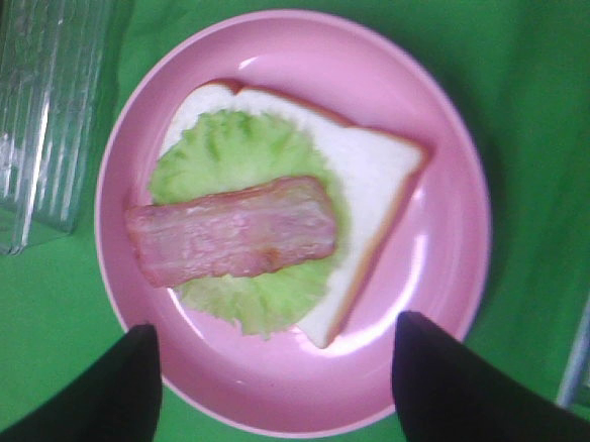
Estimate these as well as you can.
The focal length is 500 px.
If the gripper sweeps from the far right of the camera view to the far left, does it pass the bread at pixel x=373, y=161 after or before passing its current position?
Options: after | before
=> before
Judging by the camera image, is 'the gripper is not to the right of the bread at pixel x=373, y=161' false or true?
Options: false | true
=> true
